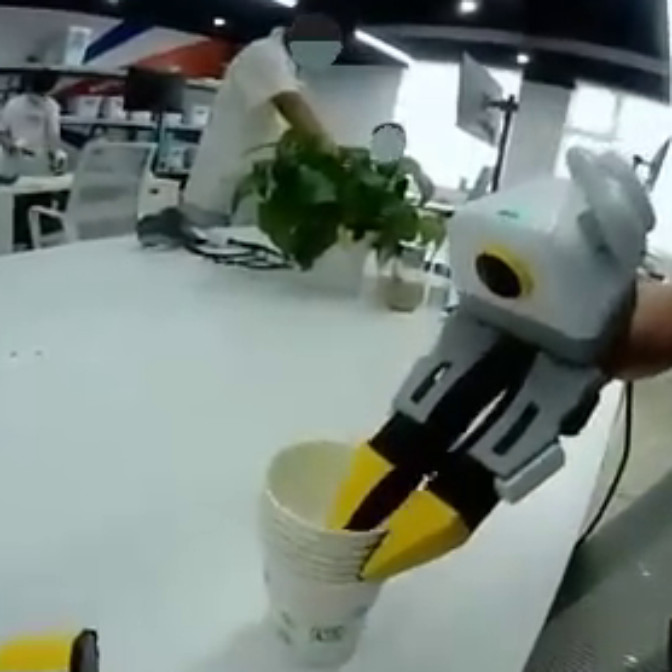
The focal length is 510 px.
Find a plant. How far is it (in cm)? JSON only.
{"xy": [317, 199], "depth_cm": 80.7}
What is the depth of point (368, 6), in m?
4.288
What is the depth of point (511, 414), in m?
0.215
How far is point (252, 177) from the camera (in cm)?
86.5
